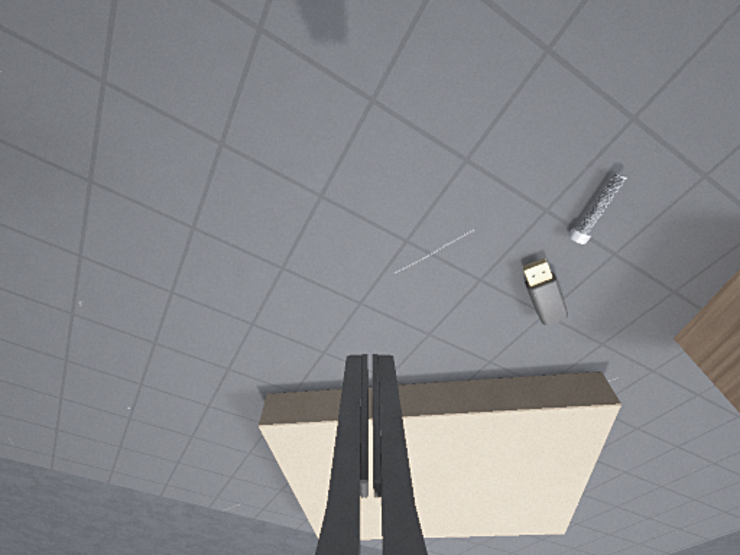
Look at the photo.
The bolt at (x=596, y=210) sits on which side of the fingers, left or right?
Right.
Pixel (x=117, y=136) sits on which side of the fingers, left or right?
Left.
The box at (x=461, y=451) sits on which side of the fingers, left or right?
Right.
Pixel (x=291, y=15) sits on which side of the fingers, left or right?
Left.
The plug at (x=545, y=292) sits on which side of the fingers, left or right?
Right.
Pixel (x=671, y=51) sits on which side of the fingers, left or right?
Right.
